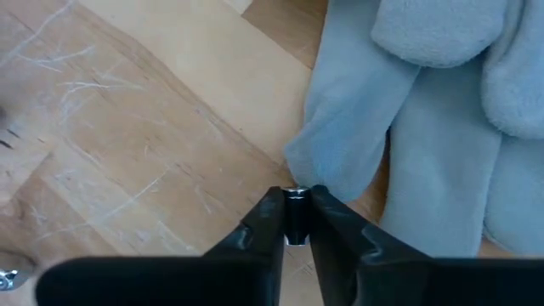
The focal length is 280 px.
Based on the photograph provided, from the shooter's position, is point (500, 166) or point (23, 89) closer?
point (500, 166)

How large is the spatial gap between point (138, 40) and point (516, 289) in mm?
128

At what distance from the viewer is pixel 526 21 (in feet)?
0.239

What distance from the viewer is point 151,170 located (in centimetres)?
10.7

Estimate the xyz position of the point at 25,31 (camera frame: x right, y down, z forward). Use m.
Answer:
(-0.098, -0.048, 0.109)

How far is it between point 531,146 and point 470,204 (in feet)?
0.086

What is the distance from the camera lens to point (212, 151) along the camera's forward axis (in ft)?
0.351

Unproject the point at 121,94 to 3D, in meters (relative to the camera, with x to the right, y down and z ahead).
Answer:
(-0.059, -0.022, 0.108)

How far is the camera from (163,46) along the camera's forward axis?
10.9 centimetres

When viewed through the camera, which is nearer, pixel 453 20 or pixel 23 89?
pixel 453 20

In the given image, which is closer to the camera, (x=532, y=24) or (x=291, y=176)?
(x=532, y=24)

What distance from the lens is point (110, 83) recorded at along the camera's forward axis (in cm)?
10.8

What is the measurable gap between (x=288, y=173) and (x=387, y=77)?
4.8cm

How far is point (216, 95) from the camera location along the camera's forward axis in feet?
0.354

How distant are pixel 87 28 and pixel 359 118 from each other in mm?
111

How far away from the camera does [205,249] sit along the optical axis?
106mm

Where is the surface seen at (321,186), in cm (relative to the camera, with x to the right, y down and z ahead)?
(1.8, 1.3, 9.8)

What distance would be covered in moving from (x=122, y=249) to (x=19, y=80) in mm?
79

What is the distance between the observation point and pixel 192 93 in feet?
0.354

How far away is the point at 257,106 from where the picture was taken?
108 mm

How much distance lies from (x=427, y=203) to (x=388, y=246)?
3.9 centimetres
